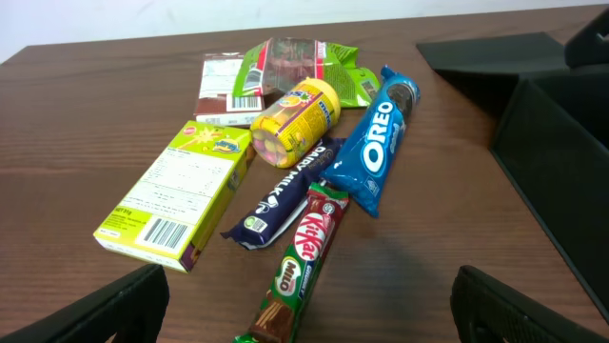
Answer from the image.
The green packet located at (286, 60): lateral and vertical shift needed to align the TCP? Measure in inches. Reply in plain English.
Relative to where the gripper currently aims, the green packet located at (286, 60) lies 1.0 in left and 1.0 in up.
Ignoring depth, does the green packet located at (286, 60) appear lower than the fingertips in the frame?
No.
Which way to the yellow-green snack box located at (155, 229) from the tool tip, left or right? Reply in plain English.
To grasp the yellow-green snack box, the jaws have to slide left.
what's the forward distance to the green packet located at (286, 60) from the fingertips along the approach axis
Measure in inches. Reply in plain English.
The fingertips would come level with the green packet located at (286, 60) after a forward move of 13.7 in.
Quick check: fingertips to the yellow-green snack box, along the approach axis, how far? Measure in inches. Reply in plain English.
The along-axis distance from the fingertips to the yellow-green snack box works out to 4.9 in.
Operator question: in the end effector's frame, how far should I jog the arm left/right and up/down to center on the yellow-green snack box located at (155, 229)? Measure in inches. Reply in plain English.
Aligning the claw with the yellow-green snack box located at (155, 229) in the gripper frame takes 4.6 in left and 2.9 in down.
